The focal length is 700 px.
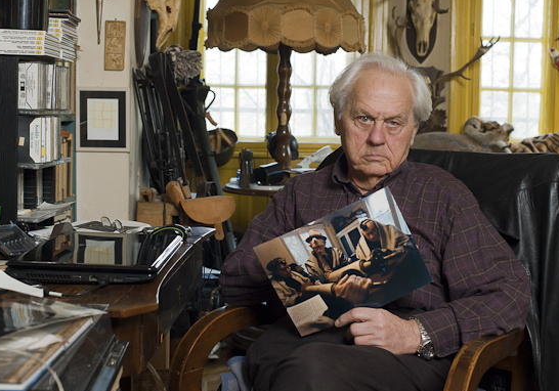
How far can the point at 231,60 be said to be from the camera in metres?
5.23

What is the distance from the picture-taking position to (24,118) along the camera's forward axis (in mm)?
2399

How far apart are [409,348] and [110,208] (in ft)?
6.77

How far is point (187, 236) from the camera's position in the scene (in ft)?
6.18

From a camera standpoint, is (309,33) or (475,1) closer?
(309,33)

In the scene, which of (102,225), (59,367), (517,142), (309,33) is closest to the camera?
(59,367)

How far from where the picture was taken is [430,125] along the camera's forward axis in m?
5.00

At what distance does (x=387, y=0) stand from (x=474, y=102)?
100cm

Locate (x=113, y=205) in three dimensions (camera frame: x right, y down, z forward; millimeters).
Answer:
(-750, 43, 3194)

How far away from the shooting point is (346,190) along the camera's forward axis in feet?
5.76

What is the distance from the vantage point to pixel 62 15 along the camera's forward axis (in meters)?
2.45

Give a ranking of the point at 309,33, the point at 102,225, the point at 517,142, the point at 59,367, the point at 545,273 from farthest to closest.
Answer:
the point at 517,142 → the point at 309,33 → the point at 102,225 → the point at 545,273 → the point at 59,367

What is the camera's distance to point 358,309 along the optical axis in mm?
1429

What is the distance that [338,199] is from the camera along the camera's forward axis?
1.74m

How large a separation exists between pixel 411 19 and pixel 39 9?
332cm

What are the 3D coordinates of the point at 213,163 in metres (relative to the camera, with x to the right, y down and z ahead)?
(-0.36, -0.18, 3.80)

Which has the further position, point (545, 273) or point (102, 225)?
point (102, 225)

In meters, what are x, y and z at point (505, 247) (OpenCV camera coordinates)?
(0.52, 0.12, 1.57)

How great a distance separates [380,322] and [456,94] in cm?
400

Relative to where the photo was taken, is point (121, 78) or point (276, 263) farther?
point (121, 78)

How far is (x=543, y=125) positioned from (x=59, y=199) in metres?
3.73

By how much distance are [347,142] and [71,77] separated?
175 cm

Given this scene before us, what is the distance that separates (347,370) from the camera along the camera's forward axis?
132 centimetres
